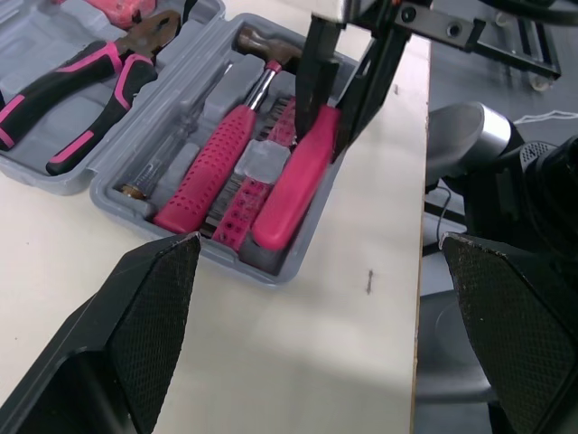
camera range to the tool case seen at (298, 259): 19.3 cm
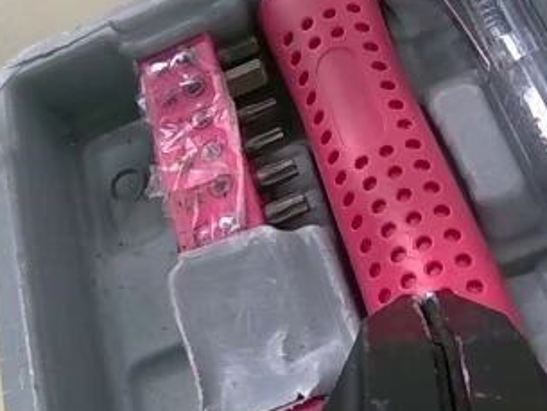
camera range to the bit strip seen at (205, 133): 13.4 cm
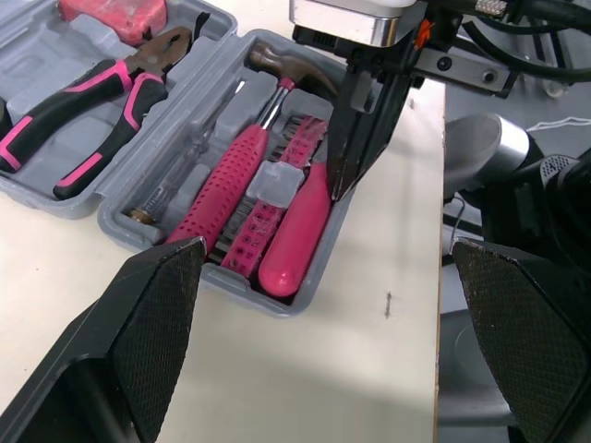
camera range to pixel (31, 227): 18.8 cm
